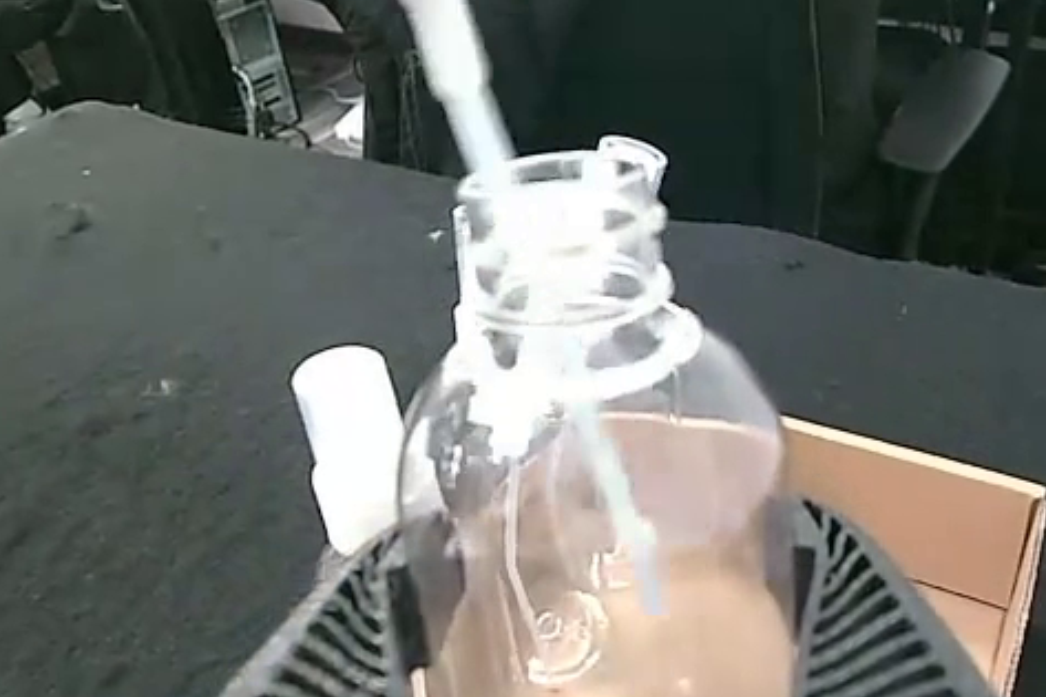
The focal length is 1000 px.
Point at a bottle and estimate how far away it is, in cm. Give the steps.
Pixel: (598, 439)
Opposite edges: (401, 525), (783, 516)
Span in the image = √((783 − 401)² + (525 − 516)²) = 382 px
Real span ≈ 4.4 cm
Depth = focal length × real span / span in the image = 1000 × 4.4 / 382 = 11.5 cm
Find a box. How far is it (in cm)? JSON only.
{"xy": [958, 523], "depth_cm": 29.8}
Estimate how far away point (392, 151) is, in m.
0.718
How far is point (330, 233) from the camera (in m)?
0.517
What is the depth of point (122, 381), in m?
0.436
